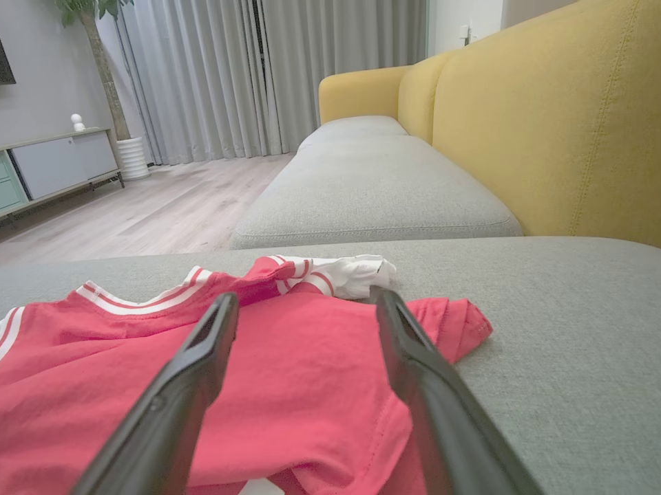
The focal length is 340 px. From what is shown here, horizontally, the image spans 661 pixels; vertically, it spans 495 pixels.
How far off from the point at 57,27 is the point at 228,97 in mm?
1496

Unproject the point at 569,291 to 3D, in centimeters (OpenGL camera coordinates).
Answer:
(21.6, -4.0, -31.9)

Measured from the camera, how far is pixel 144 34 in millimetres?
3353

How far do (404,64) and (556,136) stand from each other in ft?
10.483

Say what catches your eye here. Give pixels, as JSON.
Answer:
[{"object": "shirt", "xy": [137, 386]}]

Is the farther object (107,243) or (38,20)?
(38,20)

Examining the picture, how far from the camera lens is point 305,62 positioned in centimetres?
340.7

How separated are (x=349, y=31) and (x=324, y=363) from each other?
3715 mm

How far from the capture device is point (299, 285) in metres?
0.260

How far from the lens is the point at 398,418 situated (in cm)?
17.6

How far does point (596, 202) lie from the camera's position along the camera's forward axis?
0.546 meters

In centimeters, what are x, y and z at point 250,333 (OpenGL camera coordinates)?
(-5.5, -6.0, -22.8)

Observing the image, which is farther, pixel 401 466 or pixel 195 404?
pixel 401 466

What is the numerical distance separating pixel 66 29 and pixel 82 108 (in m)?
0.626

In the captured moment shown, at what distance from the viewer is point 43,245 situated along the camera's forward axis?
1.671 m

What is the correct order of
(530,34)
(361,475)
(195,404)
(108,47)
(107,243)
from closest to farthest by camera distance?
(195,404), (361,475), (530,34), (107,243), (108,47)

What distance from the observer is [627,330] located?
0.265 metres

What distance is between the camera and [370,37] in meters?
3.300
